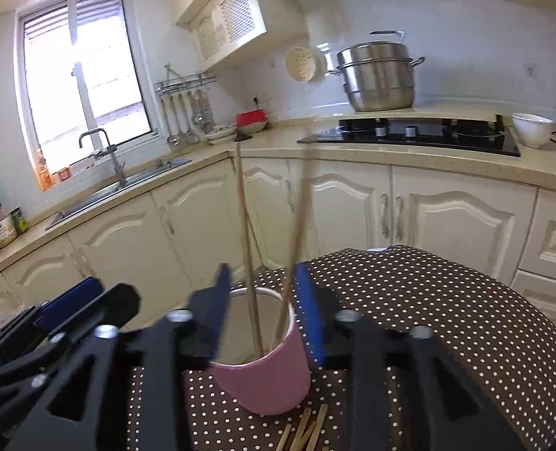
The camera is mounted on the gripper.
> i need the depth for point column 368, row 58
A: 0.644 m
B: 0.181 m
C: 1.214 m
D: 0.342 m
A
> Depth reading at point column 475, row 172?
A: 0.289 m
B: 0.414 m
B
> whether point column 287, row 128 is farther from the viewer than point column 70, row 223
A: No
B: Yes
B
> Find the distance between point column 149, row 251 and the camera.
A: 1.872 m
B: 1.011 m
B
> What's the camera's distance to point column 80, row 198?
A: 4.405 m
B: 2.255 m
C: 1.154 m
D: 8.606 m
C
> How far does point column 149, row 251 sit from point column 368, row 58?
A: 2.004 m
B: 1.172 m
B
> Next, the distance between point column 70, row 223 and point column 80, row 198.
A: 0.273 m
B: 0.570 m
B
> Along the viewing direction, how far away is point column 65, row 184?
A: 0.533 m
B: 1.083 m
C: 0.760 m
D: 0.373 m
B
